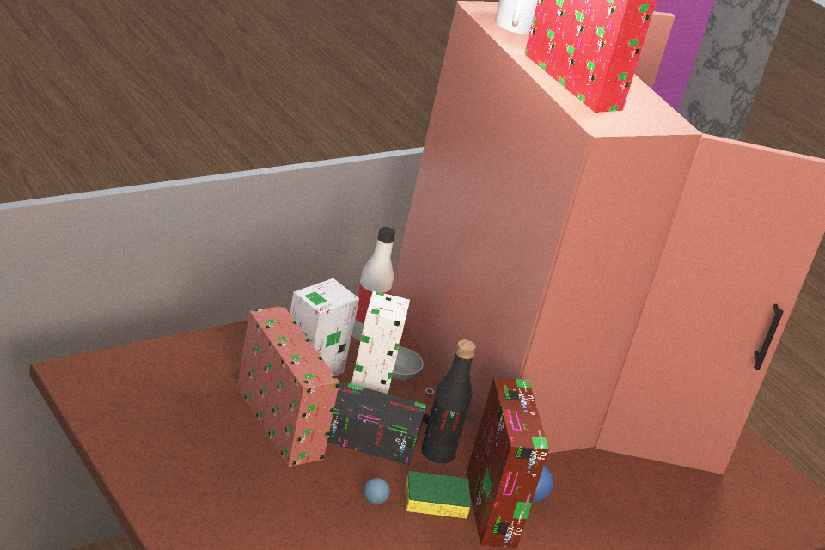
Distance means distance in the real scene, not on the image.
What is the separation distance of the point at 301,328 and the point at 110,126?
2.358m

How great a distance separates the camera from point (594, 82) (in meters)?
2.130

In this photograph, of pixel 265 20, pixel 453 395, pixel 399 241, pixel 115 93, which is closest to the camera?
pixel 453 395

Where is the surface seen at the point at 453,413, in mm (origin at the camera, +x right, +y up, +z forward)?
(68, -232, 2303)

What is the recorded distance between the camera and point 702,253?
2.250m

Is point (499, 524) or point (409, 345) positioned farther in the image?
point (409, 345)

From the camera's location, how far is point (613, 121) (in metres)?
2.123

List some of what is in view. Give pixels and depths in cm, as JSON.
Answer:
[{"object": "box", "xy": [506, 462], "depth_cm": 211.6}, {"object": "mug", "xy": [516, 15], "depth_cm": 229.8}]

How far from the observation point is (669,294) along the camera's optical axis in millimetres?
2296

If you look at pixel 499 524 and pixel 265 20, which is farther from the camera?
pixel 265 20

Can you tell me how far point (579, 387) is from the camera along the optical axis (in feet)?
7.793

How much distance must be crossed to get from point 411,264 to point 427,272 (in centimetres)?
7.1

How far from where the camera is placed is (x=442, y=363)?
2.560 m

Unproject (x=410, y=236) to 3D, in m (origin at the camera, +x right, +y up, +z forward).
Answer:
(-0.004, 0.073, 2.647)

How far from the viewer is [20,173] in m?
4.209

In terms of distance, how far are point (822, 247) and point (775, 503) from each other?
2563 mm

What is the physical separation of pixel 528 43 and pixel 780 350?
224.5 centimetres

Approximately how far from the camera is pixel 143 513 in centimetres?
212.3
